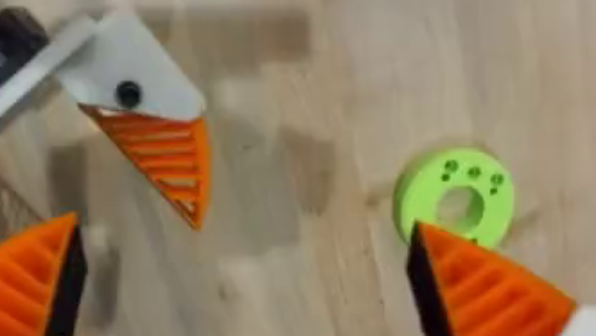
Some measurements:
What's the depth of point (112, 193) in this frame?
0.447 metres
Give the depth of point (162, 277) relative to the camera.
0.468 metres
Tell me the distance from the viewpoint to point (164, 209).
0.458 metres
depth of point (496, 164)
0.488 metres
